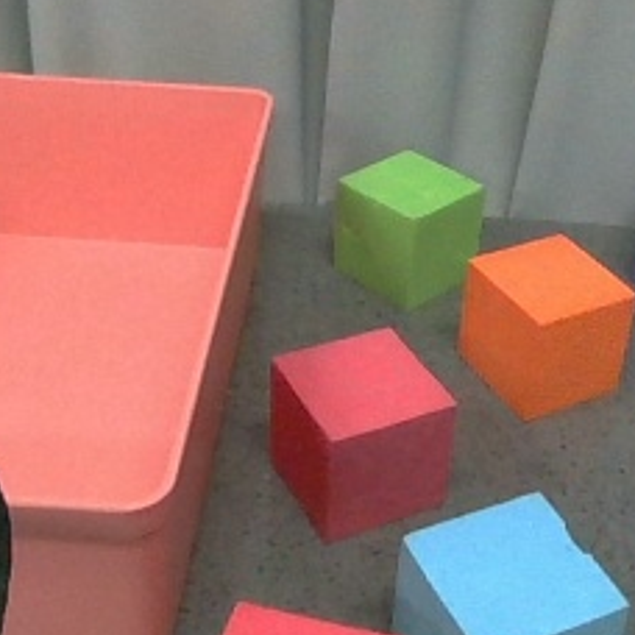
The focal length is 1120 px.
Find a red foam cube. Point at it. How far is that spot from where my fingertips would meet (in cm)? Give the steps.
Where the fingertips would meet: at (476, 513), depth: about 10.2 cm
Red foam cube: at (360, 413), depth: about 45.2 cm
Ahead = object depth - fingertip depth = 45.2 - 10.2 = 35.0 cm
Right of the fingertips: about -1.1 cm
Down from the fingertips: about 2.3 cm
Distance = sqrt(ahead^2 + right^2 + down^2) = sqrt(35.0^2 + (-1.1)^2 + 2.3^2) = 35.1 cm
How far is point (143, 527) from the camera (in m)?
0.349
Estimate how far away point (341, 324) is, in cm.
61.2
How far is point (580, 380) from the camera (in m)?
0.552
